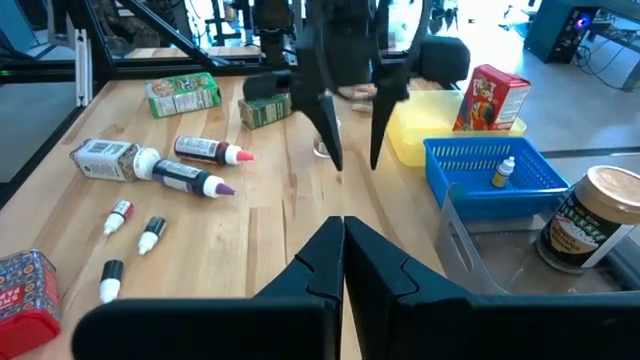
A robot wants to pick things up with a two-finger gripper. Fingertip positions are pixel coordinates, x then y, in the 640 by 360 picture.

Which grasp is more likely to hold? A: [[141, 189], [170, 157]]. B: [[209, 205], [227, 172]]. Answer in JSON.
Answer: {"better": "A", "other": "off_balance"}

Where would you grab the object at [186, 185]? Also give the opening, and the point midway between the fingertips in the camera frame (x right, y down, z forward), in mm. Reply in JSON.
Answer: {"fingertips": [[128, 186], [168, 156]], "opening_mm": 75, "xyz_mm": [-238, -10, 458]}

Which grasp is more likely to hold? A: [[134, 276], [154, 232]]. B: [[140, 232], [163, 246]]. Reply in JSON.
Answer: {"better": "B", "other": "finger_hits_object"}

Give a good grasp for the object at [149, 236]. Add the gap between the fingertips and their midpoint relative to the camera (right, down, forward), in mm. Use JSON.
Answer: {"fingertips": [[137, 238], [169, 240]], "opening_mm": 38, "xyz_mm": [-193, 72, 380]}

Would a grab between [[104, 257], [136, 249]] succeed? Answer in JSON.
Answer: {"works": false, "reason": "misses"}

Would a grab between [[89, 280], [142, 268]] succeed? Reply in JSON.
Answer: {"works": true}

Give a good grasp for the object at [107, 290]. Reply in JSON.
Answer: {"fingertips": [[94, 288], [134, 280]]}

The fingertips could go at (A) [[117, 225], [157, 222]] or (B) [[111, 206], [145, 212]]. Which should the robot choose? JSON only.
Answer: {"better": "B", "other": "finger_hits_object"}

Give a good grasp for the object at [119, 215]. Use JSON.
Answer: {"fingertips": [[100, 221], [139, 221]]}

